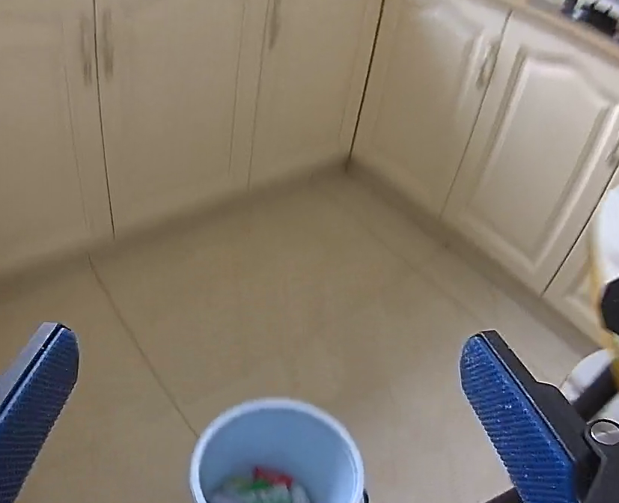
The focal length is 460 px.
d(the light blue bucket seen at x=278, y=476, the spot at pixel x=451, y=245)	0.979 m
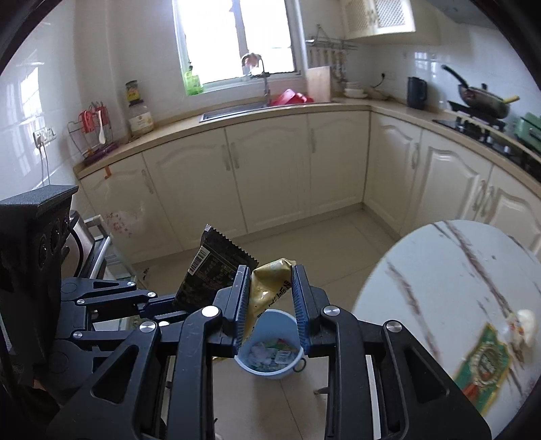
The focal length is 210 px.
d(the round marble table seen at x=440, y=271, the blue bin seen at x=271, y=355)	0.722 m
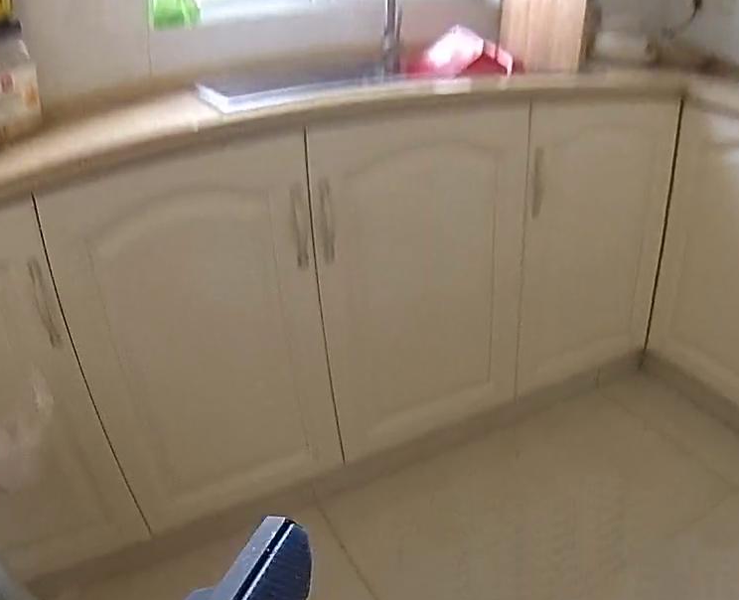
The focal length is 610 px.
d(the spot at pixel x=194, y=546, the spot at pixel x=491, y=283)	0.803 m
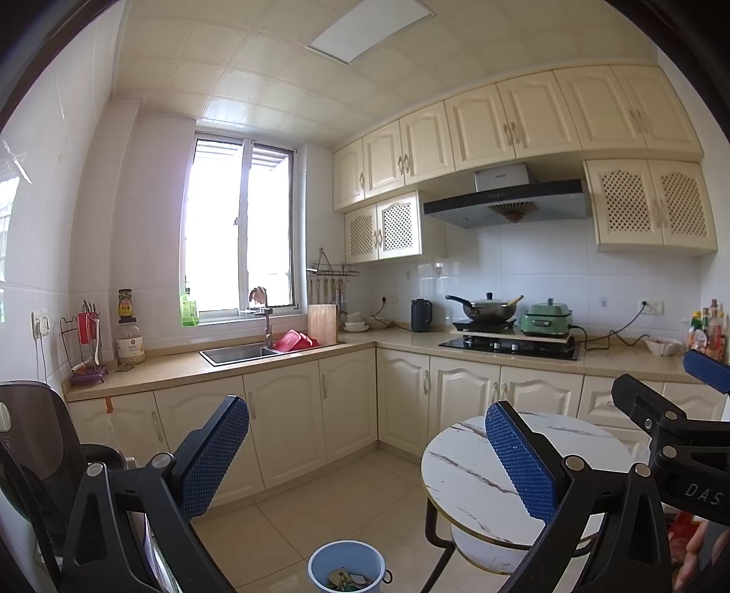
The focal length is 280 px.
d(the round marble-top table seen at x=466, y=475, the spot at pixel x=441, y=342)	1.325 m
